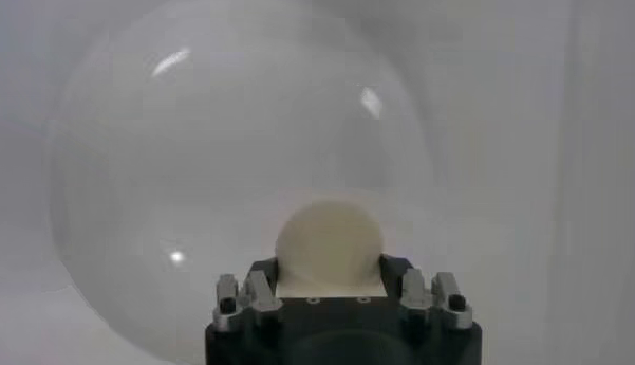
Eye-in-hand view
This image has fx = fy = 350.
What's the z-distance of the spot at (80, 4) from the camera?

About 0.259 meters.

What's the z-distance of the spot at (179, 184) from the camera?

About 0.282 meters.

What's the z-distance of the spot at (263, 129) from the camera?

About 0.293 meters.

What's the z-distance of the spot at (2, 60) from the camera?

About 0.251 meters.

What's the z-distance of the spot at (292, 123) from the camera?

About 0.298 meters.

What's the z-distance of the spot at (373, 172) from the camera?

About 0.320 meters.

